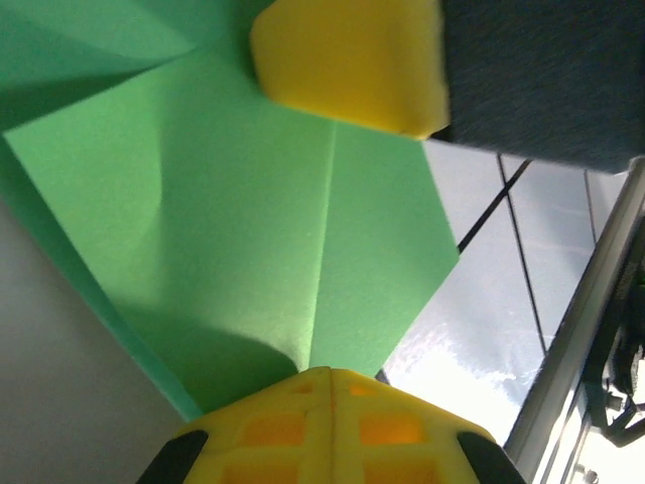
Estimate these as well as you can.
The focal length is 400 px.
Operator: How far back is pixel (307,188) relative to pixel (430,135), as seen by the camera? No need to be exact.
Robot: approx. 28 mm
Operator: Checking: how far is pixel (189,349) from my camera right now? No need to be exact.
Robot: approx. 76 mm
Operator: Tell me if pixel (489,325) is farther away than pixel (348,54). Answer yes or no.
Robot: yes
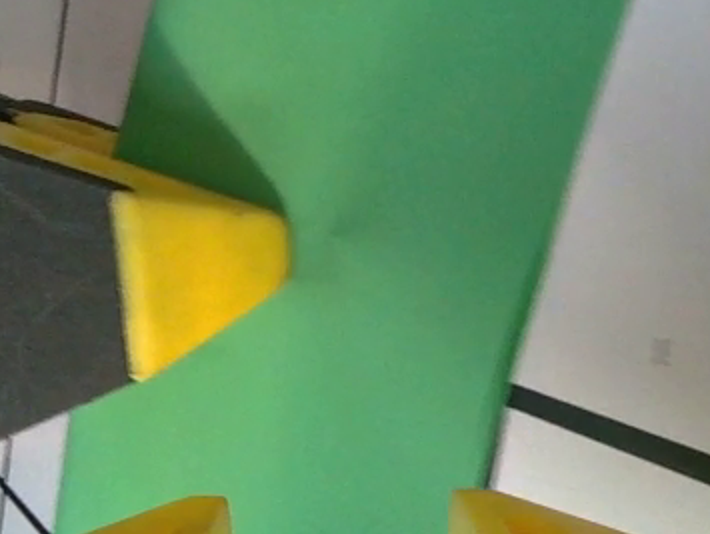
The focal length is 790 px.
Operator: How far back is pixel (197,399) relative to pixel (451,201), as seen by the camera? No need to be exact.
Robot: approx. 51 mm
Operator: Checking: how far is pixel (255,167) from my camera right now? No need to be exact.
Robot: approx. 161 mm
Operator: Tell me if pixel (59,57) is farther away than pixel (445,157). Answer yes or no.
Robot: yes
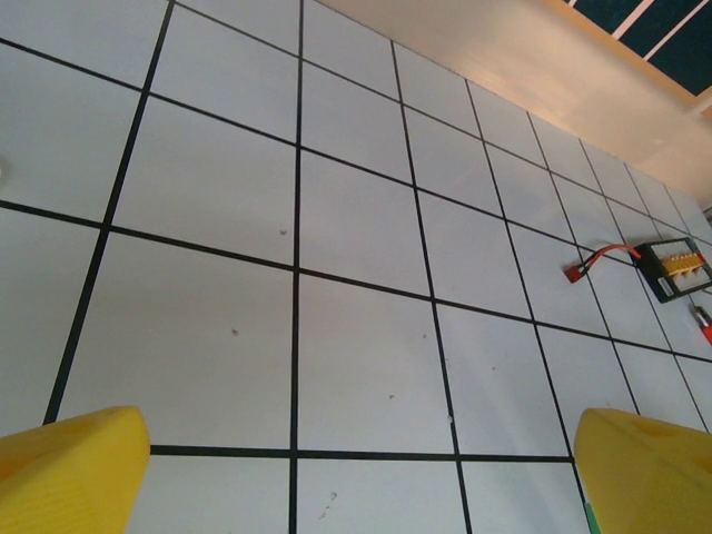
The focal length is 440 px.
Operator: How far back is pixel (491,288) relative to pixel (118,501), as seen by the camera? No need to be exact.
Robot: approx. 253 mm
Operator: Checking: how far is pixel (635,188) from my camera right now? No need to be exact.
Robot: approx. 599 mm
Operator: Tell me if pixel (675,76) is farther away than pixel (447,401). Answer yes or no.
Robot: yes
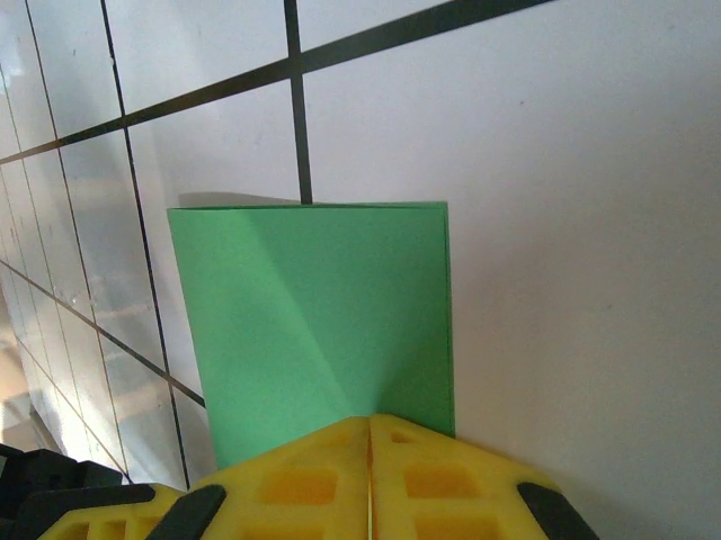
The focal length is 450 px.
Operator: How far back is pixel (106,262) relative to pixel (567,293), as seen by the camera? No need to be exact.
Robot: approx. 149 mm
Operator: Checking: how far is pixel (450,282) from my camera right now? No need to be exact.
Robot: approx. 73 mm
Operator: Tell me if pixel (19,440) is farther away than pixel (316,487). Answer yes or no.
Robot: yes
